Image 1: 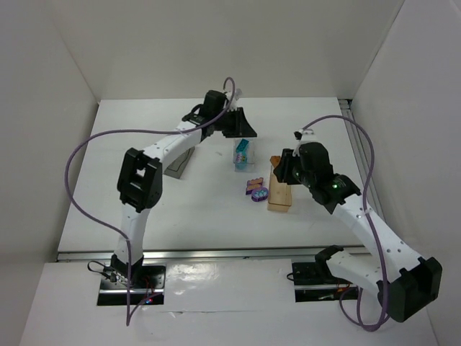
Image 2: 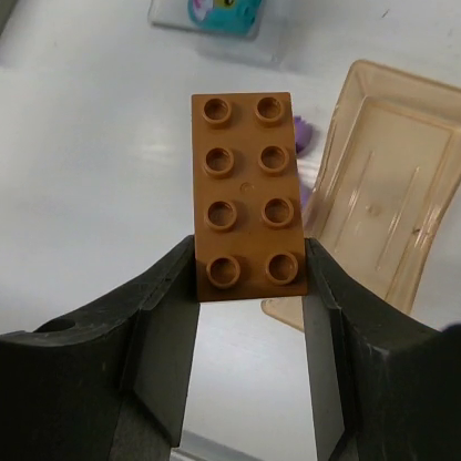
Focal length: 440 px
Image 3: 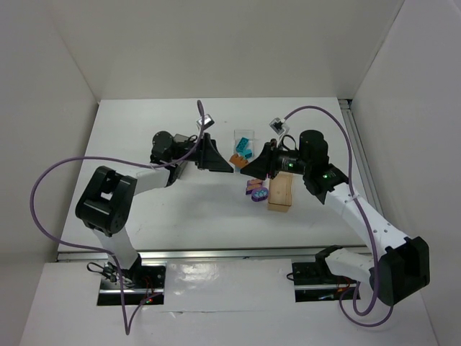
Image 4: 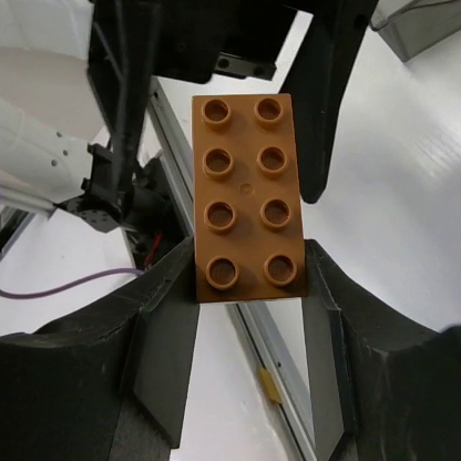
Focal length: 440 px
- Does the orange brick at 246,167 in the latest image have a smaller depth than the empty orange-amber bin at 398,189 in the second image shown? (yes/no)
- Yes
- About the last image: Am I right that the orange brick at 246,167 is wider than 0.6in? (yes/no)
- Yes
